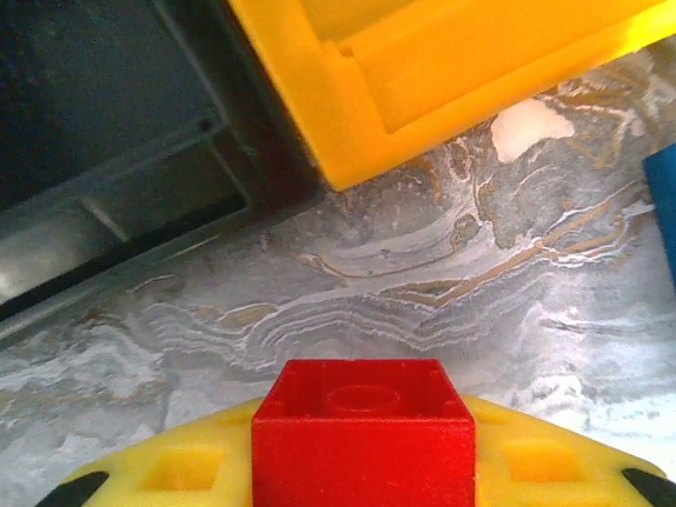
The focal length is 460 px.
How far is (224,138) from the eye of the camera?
0.09 metres

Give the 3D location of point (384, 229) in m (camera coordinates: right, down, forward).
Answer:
(0.013, -0.007, 0.129)

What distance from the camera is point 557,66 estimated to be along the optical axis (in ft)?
0.30

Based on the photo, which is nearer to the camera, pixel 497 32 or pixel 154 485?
pixel 154 485

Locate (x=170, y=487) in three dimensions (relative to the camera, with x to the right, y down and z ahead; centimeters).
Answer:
(-2.3, 3.2, 6.4)

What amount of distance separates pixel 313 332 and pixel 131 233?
0.179 feet

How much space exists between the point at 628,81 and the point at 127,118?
14.4cm

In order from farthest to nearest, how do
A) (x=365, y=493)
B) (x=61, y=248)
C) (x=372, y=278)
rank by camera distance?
1. (x=372, y=278)
2. (x=61, y=248)
3. (x=365, y=493)

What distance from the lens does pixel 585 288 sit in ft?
0.39

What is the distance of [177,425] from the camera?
134 mm

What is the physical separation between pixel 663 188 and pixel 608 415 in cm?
5.9

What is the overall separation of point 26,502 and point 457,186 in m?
0.16

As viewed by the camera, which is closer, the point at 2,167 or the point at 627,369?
the point at 627,369

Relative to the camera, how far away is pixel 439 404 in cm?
7.1

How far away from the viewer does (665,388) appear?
115 mm

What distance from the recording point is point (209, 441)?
0.07 metres

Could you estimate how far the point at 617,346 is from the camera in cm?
11.7

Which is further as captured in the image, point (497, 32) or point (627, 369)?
point (627, 369)

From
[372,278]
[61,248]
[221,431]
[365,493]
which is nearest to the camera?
[365,493]

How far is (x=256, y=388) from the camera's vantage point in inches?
5.15

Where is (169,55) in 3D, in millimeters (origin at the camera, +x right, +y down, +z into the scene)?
(-51, -60, 139)

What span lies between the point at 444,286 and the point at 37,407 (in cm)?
12.6

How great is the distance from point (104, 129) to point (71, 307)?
6.0 cm
